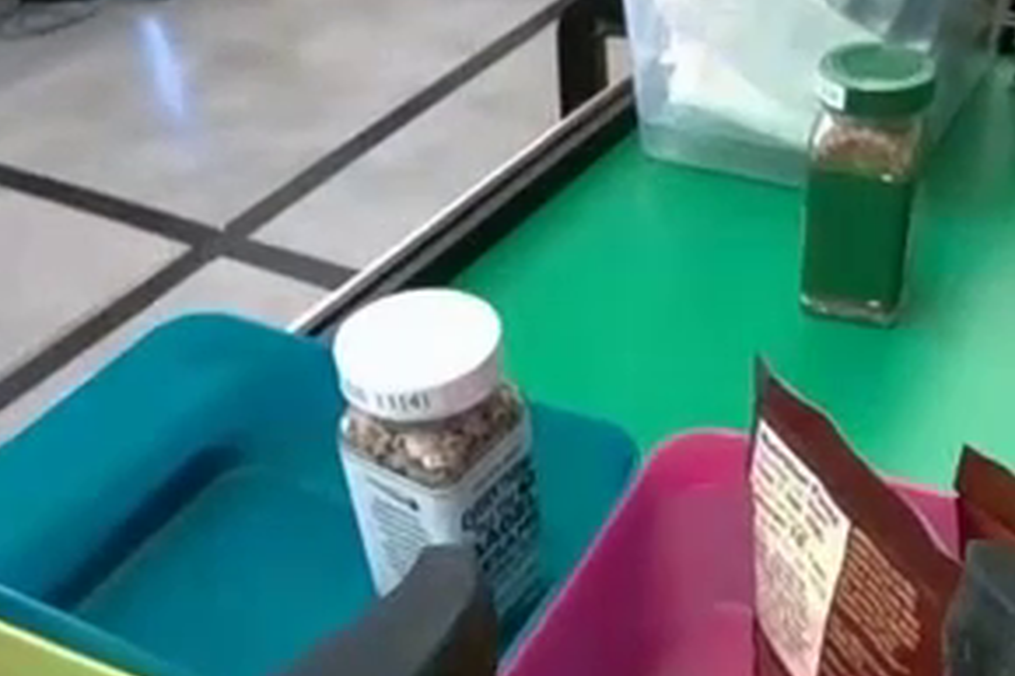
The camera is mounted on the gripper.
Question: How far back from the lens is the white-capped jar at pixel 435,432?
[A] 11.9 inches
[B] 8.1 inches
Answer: A

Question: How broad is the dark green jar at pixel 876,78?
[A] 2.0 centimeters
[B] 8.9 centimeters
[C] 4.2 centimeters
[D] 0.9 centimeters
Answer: C

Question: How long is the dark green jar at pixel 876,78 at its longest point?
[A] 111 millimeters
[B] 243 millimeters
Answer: A

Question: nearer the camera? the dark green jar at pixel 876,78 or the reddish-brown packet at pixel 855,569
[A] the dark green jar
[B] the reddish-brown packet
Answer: B

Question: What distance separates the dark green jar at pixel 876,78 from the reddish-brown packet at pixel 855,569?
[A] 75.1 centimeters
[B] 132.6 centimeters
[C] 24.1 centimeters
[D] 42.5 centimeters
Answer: C

